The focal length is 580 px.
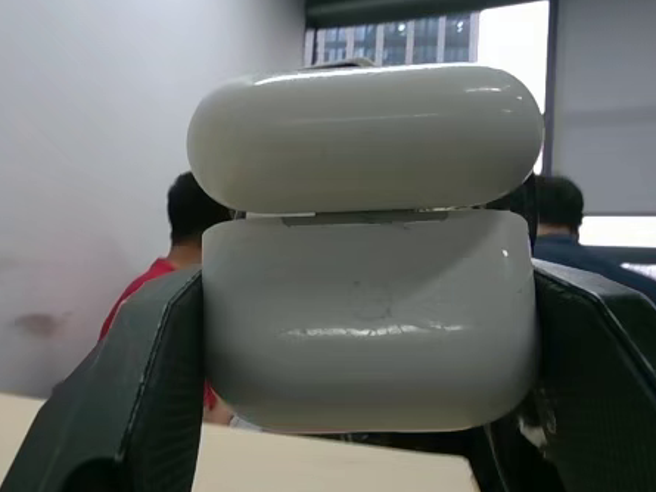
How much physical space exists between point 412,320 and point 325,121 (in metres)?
0.031

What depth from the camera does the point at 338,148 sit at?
81 mm

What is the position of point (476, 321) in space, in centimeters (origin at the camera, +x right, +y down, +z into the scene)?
(2.1, 1.1, 8.3)

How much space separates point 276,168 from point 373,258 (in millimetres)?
20

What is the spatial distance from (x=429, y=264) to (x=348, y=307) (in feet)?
0.045

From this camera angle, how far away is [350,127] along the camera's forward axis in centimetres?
8.0

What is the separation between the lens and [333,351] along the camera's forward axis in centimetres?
8.1

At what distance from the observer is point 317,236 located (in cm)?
8.9

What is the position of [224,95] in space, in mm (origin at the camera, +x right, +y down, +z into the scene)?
(-15, -21, 81)

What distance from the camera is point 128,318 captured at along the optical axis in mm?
79

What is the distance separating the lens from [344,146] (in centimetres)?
8.1

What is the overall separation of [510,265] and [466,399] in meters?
0.021

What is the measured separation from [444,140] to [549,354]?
0.115ft

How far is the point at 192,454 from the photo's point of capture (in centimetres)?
8.4

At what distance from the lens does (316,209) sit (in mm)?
88

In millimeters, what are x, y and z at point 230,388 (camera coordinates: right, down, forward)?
(-15, 21, 87)

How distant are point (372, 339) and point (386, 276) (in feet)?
0.036

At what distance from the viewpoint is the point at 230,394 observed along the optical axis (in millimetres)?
88
